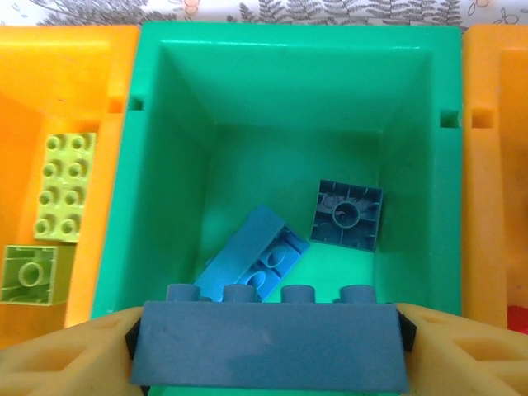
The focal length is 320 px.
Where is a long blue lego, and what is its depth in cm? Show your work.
Location: (268, 355)
Endpoints: (139, 335), (401, 339)
Size in pixels = √((401 - 139)² + (339 - 335)²) = 262 px
True size ≈ 5.9 cm
Distance from the camera = focal length · true size / size in pixels = 320 · 5.9 / 262 = 7.2 cm
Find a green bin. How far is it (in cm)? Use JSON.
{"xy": [165, 165], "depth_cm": 13.5}
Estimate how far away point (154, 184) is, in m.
0.127
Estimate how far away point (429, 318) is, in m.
0.079
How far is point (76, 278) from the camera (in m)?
0.114
